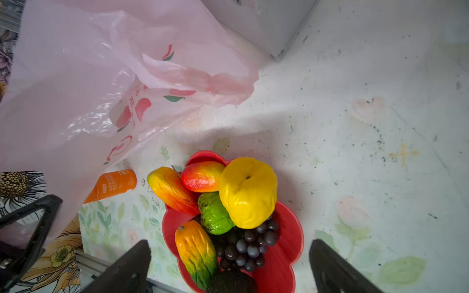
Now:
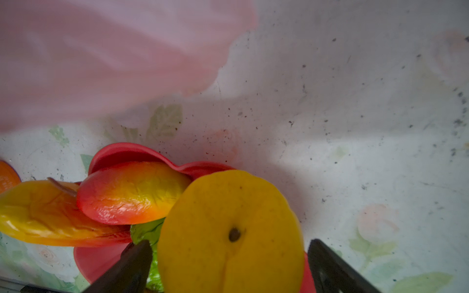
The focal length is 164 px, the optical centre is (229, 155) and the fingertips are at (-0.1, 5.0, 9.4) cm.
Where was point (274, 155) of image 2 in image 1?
[279, 163]
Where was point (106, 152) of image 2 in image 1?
[194, 156]
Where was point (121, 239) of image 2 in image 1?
[191, 208]
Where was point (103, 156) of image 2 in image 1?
[192, 159]
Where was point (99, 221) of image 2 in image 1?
[188, 187]
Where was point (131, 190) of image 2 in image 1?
[206, 170]
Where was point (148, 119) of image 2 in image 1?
[212, 145]
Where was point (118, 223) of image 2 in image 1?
[196, 189]
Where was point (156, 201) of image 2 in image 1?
[215, 177]
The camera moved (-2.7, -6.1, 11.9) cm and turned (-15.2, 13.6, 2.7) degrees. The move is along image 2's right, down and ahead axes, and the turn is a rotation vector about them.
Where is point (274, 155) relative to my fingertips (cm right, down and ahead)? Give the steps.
Match in image 1: (279, 163)
Lens distortion: small
With the camera's turn undone = (279, 163) rotated by (15.2, -13.6, -2.7) degrees = (238, 118)
Disparity in y = 118 - 155 = -37 px
Pixels from centre = 118 - 155 = -37 px
Depth = (focal length × move down - pixels from centre × move ahead) / disparity = (164 × (-6.1) - (-37) × 11.9) / (-37) = (-1000.4 - (-440.3)) / (-37) = -560.1 / (-37) = 15.1 cm
Right of the camera = (x - centre x) × depth / focal length = (274 - 229) × 15.1 / 164 = 4.1 cm
Down from the camera = (y - centre y) × depth / focal length = (155 - 155) × 15.1 / 164 = 0.0 cm
Offset = (right, down, depth) - fingertips = (4.1, 0.0, 15.1) - (-0.1, 5.0, 9.4) = (4.2, -5.0, 5.7) cm
Would the fingertips close on that exact spot? no
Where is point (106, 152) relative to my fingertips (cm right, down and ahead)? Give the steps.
Match in image 1: (194, 156)
Lens distortion: small
With the camera's turn undone = (194, 156) rotated by (15.2, -13.6, -2.7) degrees = (147, 112)
Disparity in x = 147 - 106 = 41 px
Pixels from centre = 147 - 229 = -82 px
Depth = (focal length × move right - pixels from centre × move ahead) / disparity = (164 × (-2.7) - (-82) × 11.9) / 41 = (-442.8 - (-975.8)) / 41 = 533 / 41 = 13.0 cm
Right of the camera = (x - centre x) × depth / focal length = (106 - 229) × 13.0 / 164 = -9.8 cm
Down from the camera = (y - centre y) × depth / focal length = (152 - 155) × 13.0 / 164 = -0.2 cm
Offset = (right, down, depth) - fingertips = (-9.8, -0.2, 13.0) - (-0.1, 5.0, 9.4) = (-9.7, -5.2, 3.6) cm
Would the fingertips close on that exact spot? no
